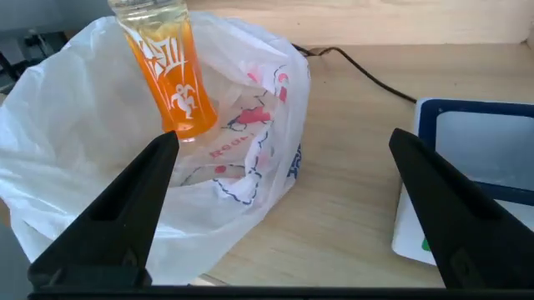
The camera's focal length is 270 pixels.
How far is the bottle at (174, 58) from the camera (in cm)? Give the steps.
Physical span ~ 6.1 cm
Edge pixels: (142, 73), (195, 50)
Span in pixels = sqrt((195 - 142)**2 + (73 - 50)**2) = 58 px
Depth = focal length * physical span / span in pixels = 270 * 6.1 / 58 = 28.4 cm
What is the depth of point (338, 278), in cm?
18.5
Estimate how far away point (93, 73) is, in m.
0.30
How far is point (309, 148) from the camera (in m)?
0.30
